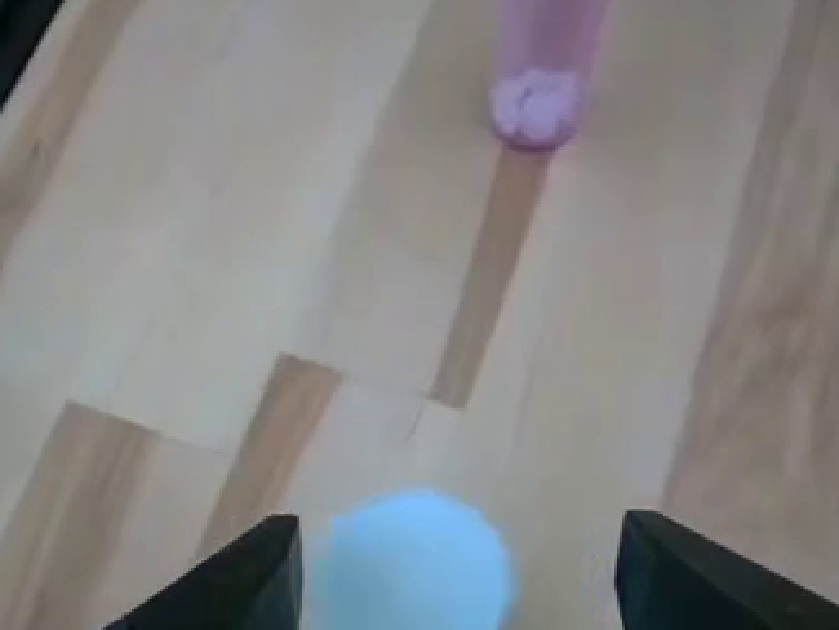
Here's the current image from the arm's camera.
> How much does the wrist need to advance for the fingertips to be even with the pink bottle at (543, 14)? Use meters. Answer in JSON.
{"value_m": 0.080}
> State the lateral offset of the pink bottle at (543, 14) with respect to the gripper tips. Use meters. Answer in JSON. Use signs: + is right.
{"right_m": 0.019}
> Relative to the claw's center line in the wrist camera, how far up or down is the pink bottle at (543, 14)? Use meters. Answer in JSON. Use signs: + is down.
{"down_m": -0.070}
